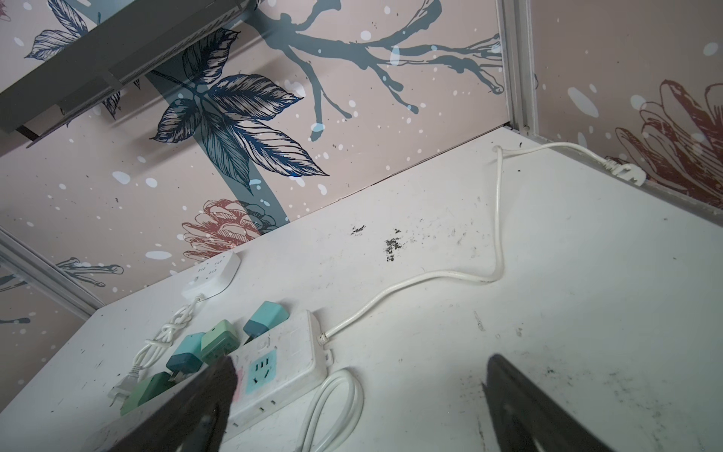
If this photo were printed on thin paper and viewed from the back against a light, which side would the green plug at [219, 341] be on, right or left?
Answer: Right
Shifting the gripper to the camera's right: is that moving closer to the white power strip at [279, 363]?
Answer: No
